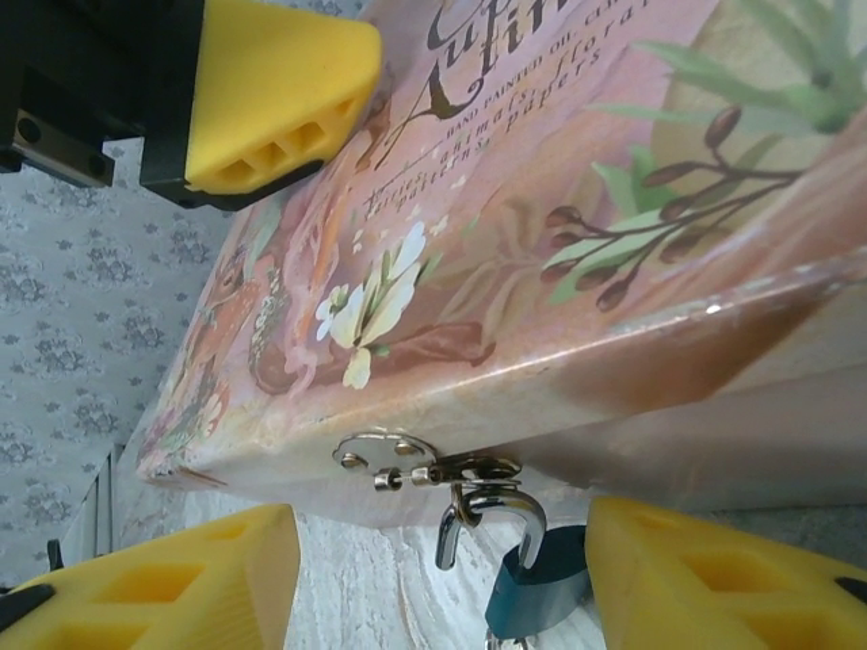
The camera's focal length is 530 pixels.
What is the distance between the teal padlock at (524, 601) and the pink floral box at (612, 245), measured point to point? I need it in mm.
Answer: Approximately 90 millimetres.
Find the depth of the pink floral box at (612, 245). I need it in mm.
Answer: Approximately 58 millimetres.
